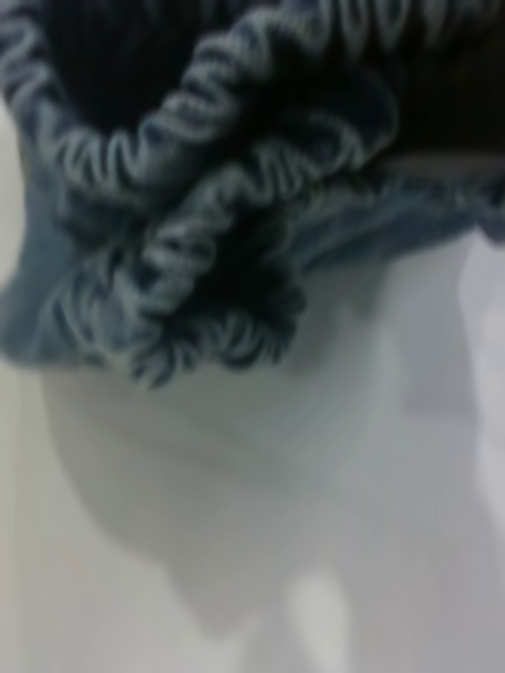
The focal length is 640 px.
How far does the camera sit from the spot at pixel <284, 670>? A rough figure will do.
0.24 meters
